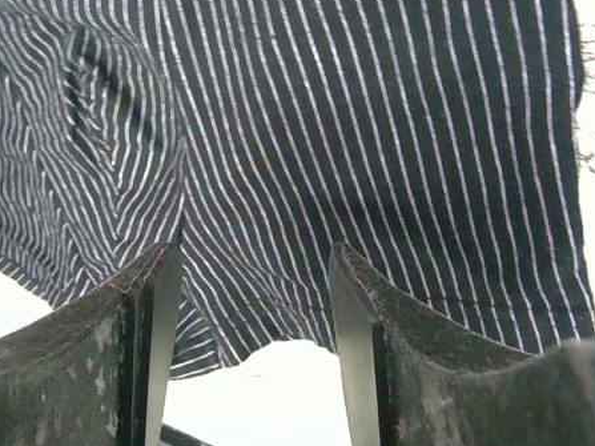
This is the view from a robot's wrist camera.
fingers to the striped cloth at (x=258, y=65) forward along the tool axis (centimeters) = 5.1
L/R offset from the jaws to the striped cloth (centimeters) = 0.1 to the right
